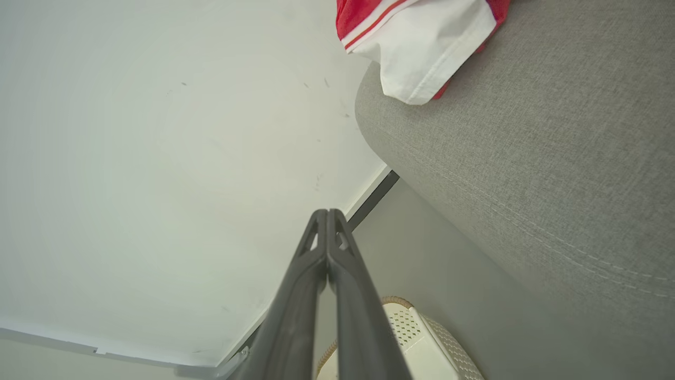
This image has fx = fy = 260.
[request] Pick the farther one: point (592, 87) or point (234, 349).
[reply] Between point (592, 87) and point (234, 349), the one lying at greater depth is point (234, 349).
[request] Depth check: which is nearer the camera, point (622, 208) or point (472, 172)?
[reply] Point (622, 208) and point (472, 172) differ in depth, and the closer of them is point (622, 208).
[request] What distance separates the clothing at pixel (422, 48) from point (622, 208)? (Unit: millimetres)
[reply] Measured in 3D, the distance from the clothing at pixel (422, 48) to point (622, 208) is 178 mm.
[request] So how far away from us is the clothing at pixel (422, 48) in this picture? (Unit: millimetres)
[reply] The clothing at pixel (422, 48) sits 210 mm from the camera.
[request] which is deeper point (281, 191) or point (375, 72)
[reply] In terms of distance to the camera, between point (281, 191) and point (375, 72) the larger belongs to point (281, 191).
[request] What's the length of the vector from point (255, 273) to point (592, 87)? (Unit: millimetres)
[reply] The estimated distance from point (592, 87) to point (255, 273) is 866 mm.
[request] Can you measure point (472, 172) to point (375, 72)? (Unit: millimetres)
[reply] Point (472, 172) and point (375, 72) are 273 mm apart.
